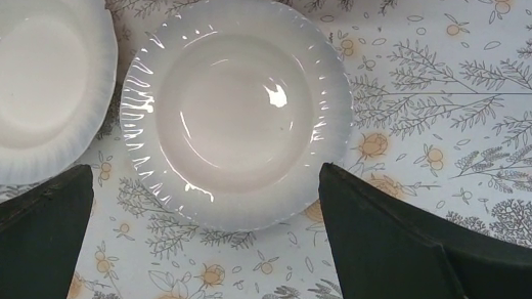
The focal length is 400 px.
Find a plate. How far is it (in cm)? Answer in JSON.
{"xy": [236, 101], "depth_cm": 33.6}
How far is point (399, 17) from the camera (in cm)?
31.6
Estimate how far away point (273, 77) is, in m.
0.327
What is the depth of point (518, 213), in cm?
29.0
